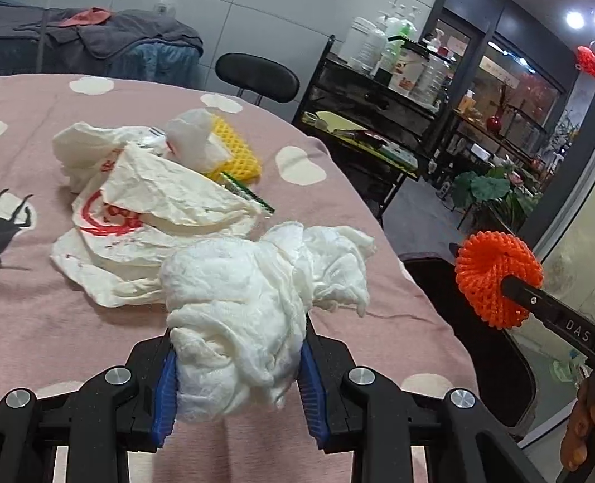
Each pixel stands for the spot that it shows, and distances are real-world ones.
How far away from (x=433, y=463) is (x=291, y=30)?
4.576 ft

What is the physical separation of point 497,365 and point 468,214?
3.457 m

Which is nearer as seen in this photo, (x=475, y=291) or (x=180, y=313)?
(x=180, y=313)

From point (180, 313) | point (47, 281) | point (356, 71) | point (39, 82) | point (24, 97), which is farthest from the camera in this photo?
point (356, 71)

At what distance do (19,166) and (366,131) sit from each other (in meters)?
0.706

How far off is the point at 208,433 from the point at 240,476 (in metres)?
0.026

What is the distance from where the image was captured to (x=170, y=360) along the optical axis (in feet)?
0.283

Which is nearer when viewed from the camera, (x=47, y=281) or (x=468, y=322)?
(x=47, y=281)

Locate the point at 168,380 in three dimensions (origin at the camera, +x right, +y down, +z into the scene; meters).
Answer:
(-0.032, 0.036, 0.078)

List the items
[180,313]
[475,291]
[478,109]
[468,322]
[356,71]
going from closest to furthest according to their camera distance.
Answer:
[180,313], [475,291], [468,322], [356,71], [478,109]

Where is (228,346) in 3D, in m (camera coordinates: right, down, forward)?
(-0.019, 0.030, 0.094)

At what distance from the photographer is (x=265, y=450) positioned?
0.141 m

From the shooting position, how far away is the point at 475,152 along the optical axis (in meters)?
3.405

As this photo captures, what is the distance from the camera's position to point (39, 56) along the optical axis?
51.4cm

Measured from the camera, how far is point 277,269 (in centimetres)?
11.0

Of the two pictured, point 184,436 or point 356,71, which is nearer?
point 184,436

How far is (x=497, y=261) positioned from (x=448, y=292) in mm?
309

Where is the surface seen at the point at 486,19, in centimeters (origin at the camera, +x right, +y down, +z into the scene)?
(257.1, -272.7, 320.9)

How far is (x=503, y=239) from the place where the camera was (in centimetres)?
26.0

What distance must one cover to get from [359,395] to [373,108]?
865 mm

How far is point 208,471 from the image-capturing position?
123 millimetres

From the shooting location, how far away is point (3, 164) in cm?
22.5

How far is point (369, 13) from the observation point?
1.073 meters
